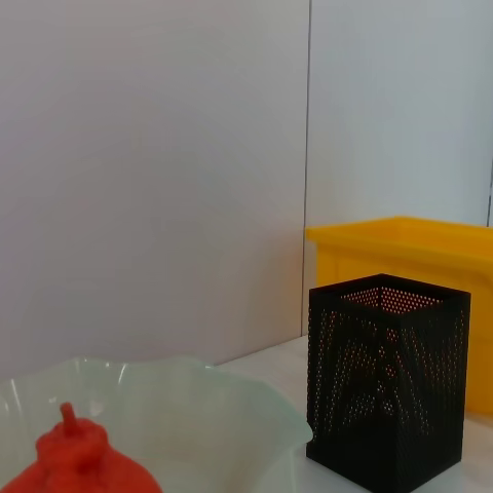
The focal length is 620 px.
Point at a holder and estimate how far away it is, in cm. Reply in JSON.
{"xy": [389, 385], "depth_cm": 33.9}
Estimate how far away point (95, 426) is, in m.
0.28
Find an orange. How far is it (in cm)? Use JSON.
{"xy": [77, 467], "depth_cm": 26.3}
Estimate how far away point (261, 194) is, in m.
0.55
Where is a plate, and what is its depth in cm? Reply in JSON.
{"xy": [206, 394], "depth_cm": 38.3}
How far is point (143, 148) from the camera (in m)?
0.46
